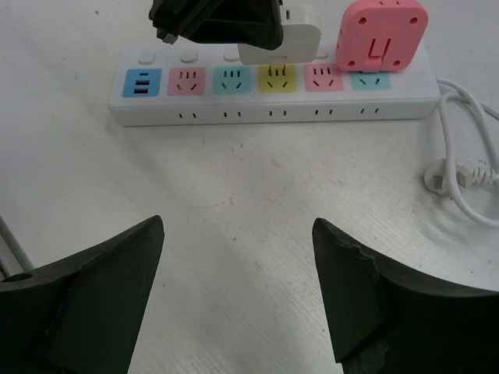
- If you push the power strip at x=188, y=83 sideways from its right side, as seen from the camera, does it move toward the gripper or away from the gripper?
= away from the gripper
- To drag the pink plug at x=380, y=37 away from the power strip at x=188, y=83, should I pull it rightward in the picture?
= yes
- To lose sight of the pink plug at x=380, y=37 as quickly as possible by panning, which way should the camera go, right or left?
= left
